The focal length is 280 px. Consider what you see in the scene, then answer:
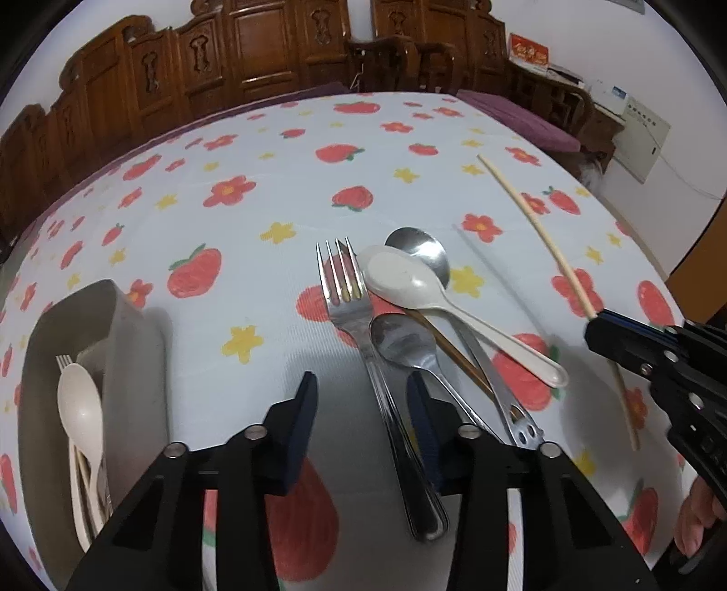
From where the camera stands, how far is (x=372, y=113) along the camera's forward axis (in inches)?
14.14

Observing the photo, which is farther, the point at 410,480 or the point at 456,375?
the point at 456,375

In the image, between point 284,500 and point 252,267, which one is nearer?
point 284,500

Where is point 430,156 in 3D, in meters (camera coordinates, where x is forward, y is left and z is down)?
(0.276, -0.076, -0.172)

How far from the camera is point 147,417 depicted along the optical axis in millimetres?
106

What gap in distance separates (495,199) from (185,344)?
287 mm

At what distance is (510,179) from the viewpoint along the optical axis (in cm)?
26.1

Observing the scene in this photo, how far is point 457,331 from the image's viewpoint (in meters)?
0.157

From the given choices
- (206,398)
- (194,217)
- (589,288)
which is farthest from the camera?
(194,217)

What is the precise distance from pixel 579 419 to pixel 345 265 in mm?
185

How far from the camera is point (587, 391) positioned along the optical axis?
0.134m

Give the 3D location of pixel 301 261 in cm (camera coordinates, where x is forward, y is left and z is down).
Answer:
(18.7, 4.2, -3.3)

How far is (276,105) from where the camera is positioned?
40.7 cm

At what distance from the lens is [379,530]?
0.101 m

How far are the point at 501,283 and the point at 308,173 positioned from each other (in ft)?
0.669

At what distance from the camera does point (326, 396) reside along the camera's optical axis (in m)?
0.138

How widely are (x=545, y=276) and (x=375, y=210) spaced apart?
147 mm

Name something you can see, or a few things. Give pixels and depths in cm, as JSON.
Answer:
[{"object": "brown chopstick", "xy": [455, 353], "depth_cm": 15.0}, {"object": "metal tray", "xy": [132, 337], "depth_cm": 11.1}, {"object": "white plastic spoon", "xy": [409, 282], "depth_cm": 15.6}, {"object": "metal fork", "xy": [359, 328], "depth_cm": 15.9}, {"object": "small metal spoon", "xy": [402, 341], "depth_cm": 15.2}, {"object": "larger metal spoon", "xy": [420, 250], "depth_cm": 16.8}]
